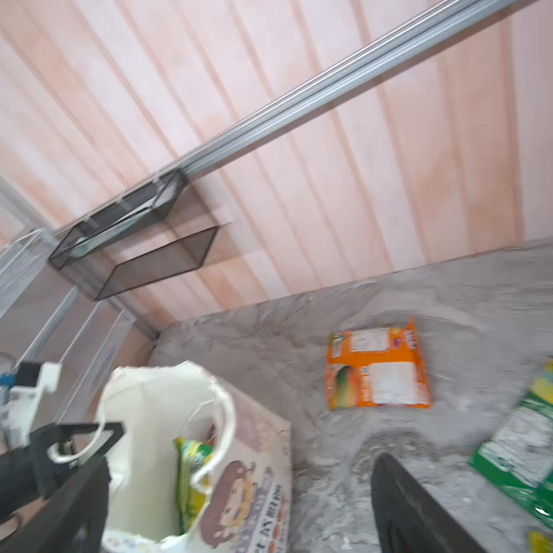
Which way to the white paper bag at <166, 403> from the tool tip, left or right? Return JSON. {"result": "left"}
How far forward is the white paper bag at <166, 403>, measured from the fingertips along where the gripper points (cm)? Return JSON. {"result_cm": 28.7}
